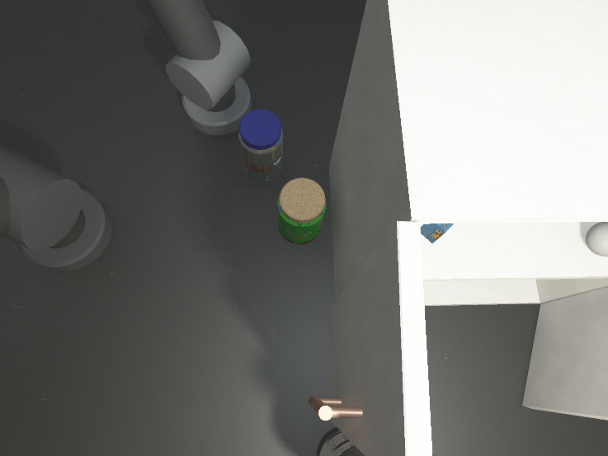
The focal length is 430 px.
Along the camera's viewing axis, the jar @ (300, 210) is 0.553 meters out.
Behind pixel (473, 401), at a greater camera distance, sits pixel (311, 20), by 0.195 meters.
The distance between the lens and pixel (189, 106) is 0.678 meters.
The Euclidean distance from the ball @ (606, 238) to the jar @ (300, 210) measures 0.331 meters.
